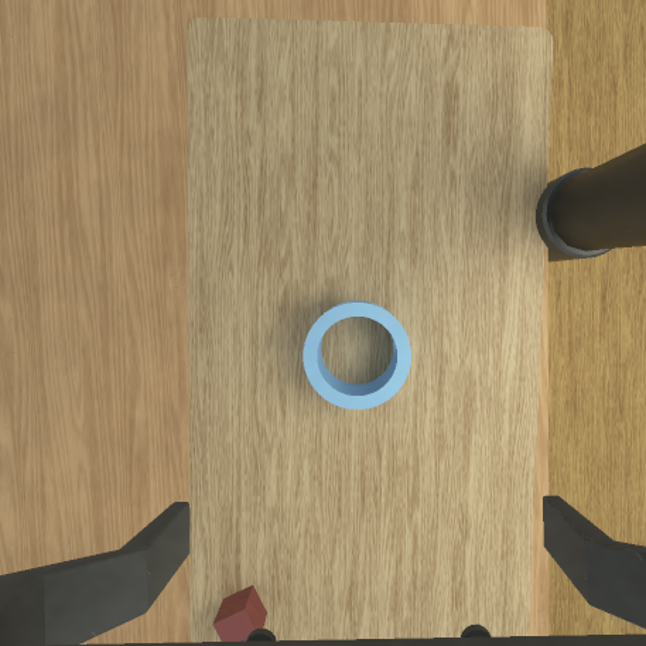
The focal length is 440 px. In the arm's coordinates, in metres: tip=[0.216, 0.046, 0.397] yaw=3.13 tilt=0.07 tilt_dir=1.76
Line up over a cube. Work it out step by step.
Cube: at (239, 615)
Where the gripper would land: (359, 348)
Offset right in the picture: about -0.125 m
Offset up in the picture: about -0.261 m
Picture right, in the arm's axes = (cos(yaw), sin(yaw)) = (cos(3.13), sin(3.13)) = (-1.000, 0.012)
Picture up, in the arm's axes = (-sin(yaw), cos(yaw)) = (-0.012, -1.000)
Move = offset right * picture right + offset up * picture up = -0.125 * (-1.000, 0.012) + (-0.261) * (-0.012, -1.000) = (0.128, 0.260) m
Goal = tip + move = (0.216, 0.046) + (0.128, 0.260) = (0.344, 0.306) m
Distance to move = sqrt(0.128^2 + 0.260^2) = 0.290 m
Lined up before the move (within 0.02 m)? 0.290 >= 0.02, so no
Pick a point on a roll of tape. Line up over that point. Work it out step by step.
Roll of tape: at (363, 390)
Where the gripper would land: (359, 348)
Offset right in the picture: about 0.003 m
Offset up in the picture: about -0.038 m
Picture right, in the arm's axes = (cos(yaw), sin(yaw)) = (cos(3.13), sin(3.13)) = (-1.000, 0.012)
Picture up, in the arm's axes = (-sin(yaw), cos(yaw)) = (-0.012, -1.000)
Move = offset right * picture right + offset up * picture up = 0.003 * (-1.000, 0.012) + (-0.038) * (-0.012, -1.000) = (-0.003, 0.038) m
Goal = tip + move = (0.216, 0.046) + (-0.003, 0.038) = (0.213, 0.084) m
Distance to move = sqrt((-0.003)^2 + 0.038^2) = 0.038 m
Lined up before the move (within 0.02 m)? 0.038 >= 0.02, so no
